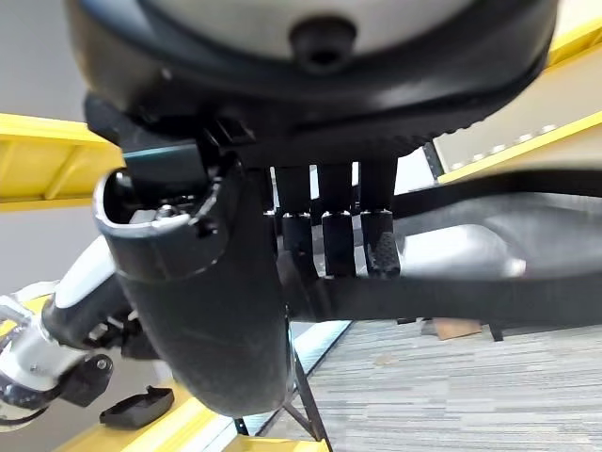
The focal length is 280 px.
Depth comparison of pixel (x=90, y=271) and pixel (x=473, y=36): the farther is pixel (x=90, y=271).
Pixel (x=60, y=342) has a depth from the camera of 197 millimetres.
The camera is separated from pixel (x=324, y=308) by 113 millimetres.
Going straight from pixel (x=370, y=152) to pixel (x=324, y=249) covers 48 millimetres.
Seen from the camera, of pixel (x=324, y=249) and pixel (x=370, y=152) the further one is pixel (x=324, y=249).
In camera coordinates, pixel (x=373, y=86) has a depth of 50 millimetres.
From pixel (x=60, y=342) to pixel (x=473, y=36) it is 271 millimetres.
